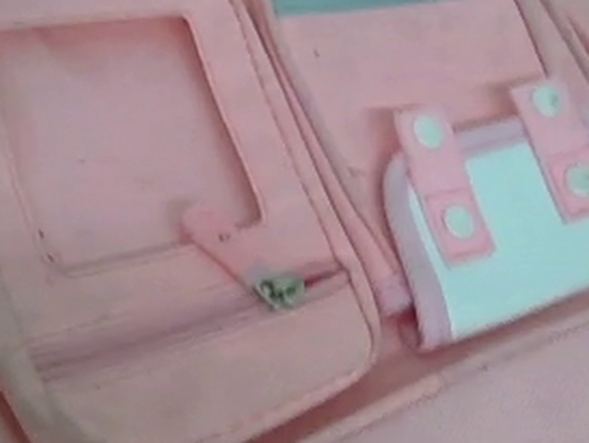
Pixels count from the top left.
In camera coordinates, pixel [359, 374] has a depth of 24.2 cm.
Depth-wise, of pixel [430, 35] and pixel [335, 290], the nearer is pixel [335, 290].
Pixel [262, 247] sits 25.6 cm from the camera.
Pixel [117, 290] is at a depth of 23.5 cm.
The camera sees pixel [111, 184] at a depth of 25.0 cm.
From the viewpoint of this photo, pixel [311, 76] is 28.9 cm away.
